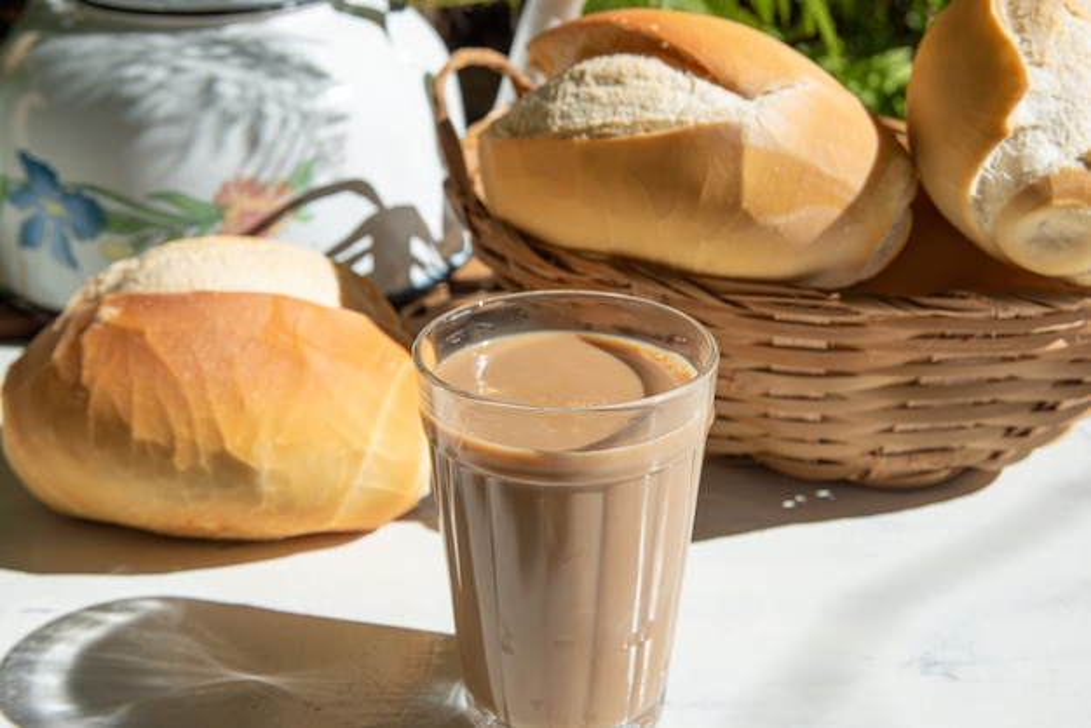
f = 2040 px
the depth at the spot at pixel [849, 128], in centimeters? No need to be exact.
That's 61cm.
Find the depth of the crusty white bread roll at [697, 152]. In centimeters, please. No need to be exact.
Around 59cm.
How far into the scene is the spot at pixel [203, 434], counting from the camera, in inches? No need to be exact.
Somewhere near 23in.
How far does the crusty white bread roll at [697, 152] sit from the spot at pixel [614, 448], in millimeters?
About 124mm apart.
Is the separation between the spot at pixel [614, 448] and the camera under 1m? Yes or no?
yes
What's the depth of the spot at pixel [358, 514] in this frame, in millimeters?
612mm from the camera.
